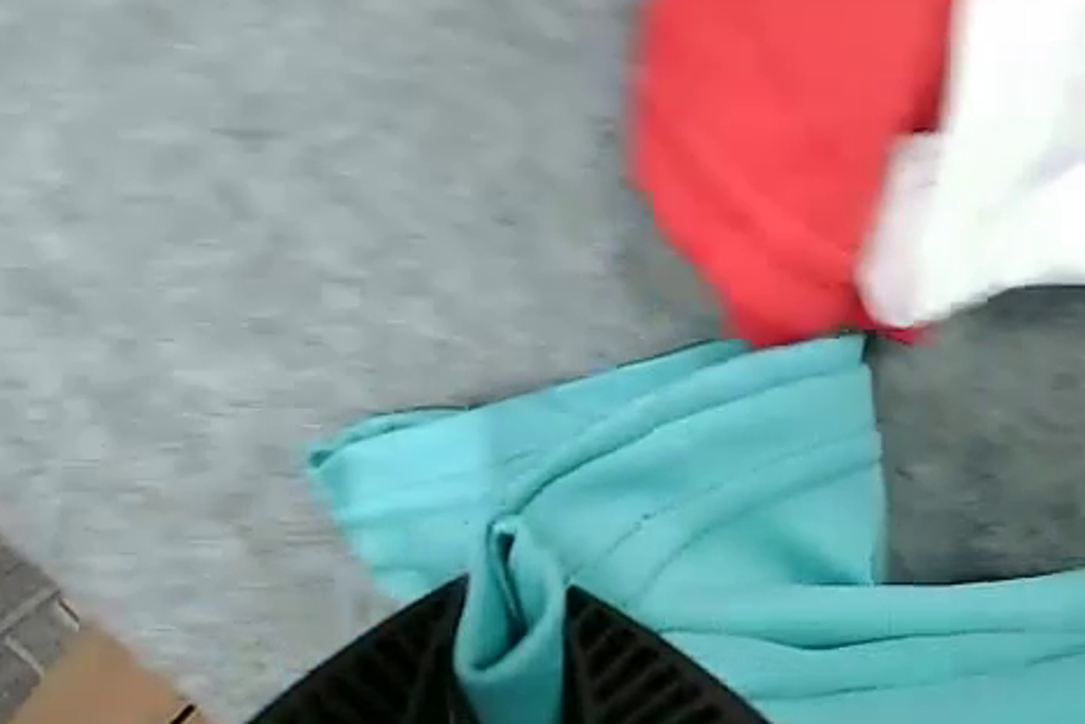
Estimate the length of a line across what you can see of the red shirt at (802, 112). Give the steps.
Real span ≈ 5.1 cm
Opposite edges: (635, 94), (930, 127)
Apparent span = √((930 − 635)² + (127 − 94)²) = 297 px
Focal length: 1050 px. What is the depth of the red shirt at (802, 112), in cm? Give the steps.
Depth = focal length × real span ÷ apparent span = 1050 × 5.1 ÷ 297 = 18.0 cm
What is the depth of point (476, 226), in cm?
20.5
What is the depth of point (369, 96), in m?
0.195
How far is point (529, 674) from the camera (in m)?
0.119
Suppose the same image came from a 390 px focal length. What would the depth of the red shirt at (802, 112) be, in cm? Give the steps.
Depth = focal length × real span ÷ apparent span = 390 × 5.1 ÷ 297 = 6.7 cm
